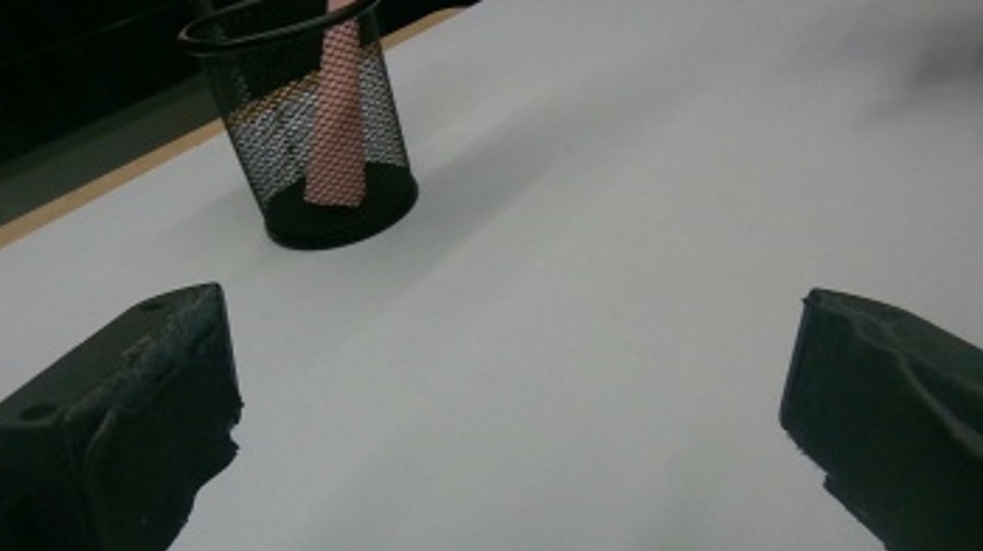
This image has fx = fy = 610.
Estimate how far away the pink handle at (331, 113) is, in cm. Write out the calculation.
True size ≈ 2.0 cm
Endpoints: (315, 113), (360, 113)
Apparent size = 360 − 315 = 45 px
Depth = focal length × true size / apparent size = 610 × 2.0 / 45 = 27.1 cm
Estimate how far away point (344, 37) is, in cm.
25.1
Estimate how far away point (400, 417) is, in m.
0.207
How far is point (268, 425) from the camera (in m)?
0.215
